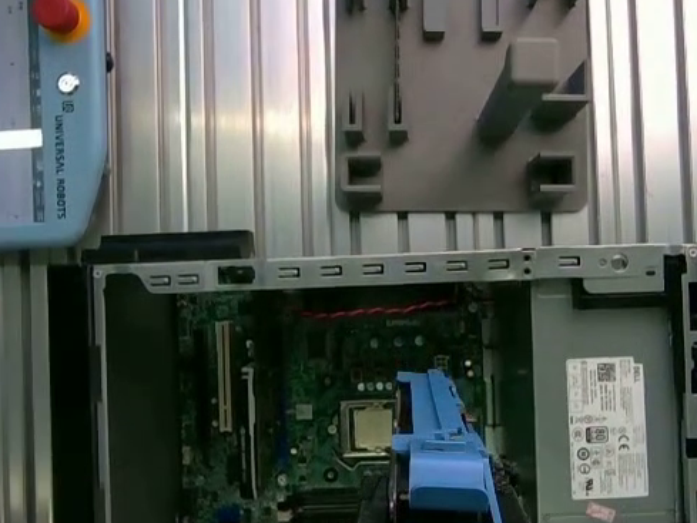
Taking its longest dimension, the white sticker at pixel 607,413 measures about 77 mm.
